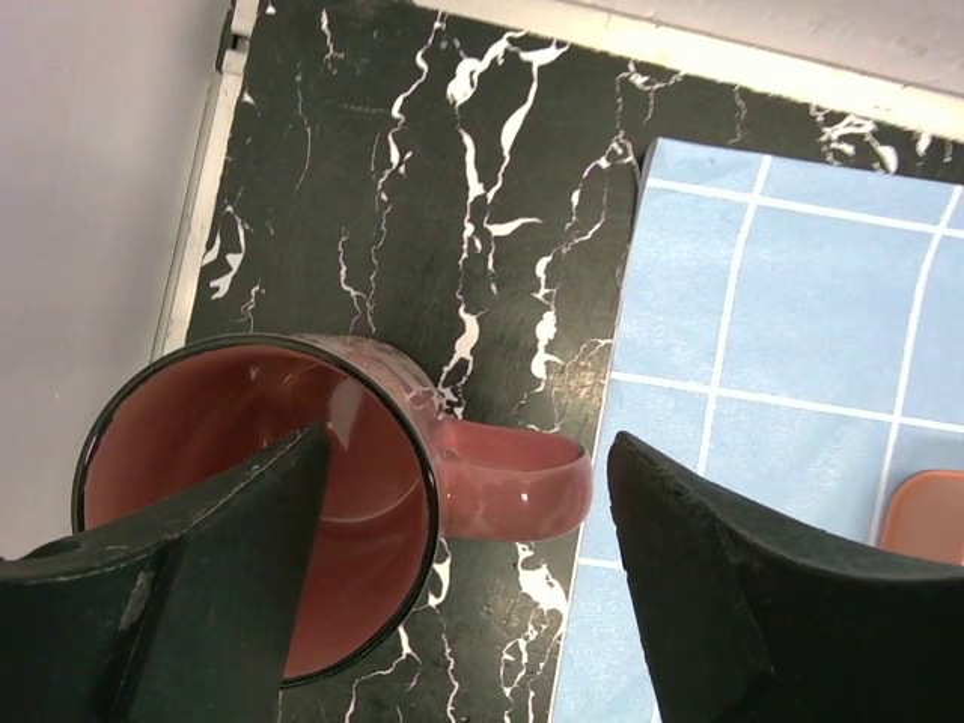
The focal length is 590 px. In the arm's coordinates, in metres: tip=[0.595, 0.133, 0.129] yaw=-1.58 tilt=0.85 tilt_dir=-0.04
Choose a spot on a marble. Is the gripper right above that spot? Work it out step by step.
Marble: at (430, 181)
Spot straight below the gripper: (463, 435)
Offset right in the picture: about -0.013 m
Offset up in the picture: about 0.095 m
Picture right, in the arm's axes = (cos(yaw), sin(yaw)) = (cos(-1.58), sin(-1.58)) = (-0.009, -1.000)
Picture up, in the arm's axes = (-sin(yaw), cos(yaw)) = (1.000, -0.009)
Move = offset right * picture right + offset up * picture up = -0.013 * (-0.009, -1.000) + 0.095 * (1.000, -0.009) = (0.095, 0.012) m
Goal = tip + move = (0.595, 0.133) + (0.095, 0.012) = (0.690, 0.145) m
Distance to move = sqrt(0.095^2 + 0.012^2) = 0.096 m
Lined up (within 0.02 m)? 0.096 >= 0.02, so no
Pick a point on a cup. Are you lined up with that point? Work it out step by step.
Cup: at (389, 515)
Spot straight below the gripper: (463, 435)
Offset right in the picture: about -0.031 m
Offset up in the picture: about -0.046 m
Picture right, in the arm's axes = (cos(yaw), sin(yaw)) = (cos(-1.58), sin(-1.58)) = (-0.009, -1.000)
Picture up, in the arm's axes = (-sin(yaw), cos(yaw)) = (1.000, -0.009)
Move = offset right * picture right + offset up * picture up = -0.031 * (-0.009, -1.000) + (-0.046) * (1.000, -0.009) = (-0.046, 0.031) m
Goal = tip + move = (0.595, 0.133) + (-0.046, 0.031) = (0.549, 0.164) m
Distance to move = sqrt((-0.046)^2 + 0.031^2) = 0.055 m
Lined up (within 0.02 m)? 0.055 >= 0.02, so no
